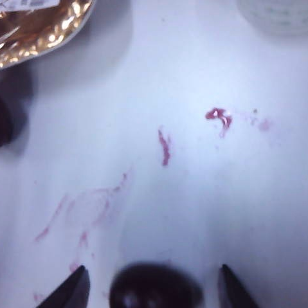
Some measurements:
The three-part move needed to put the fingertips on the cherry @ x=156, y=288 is one millimetre right, four millimetres down and five millimetres back.
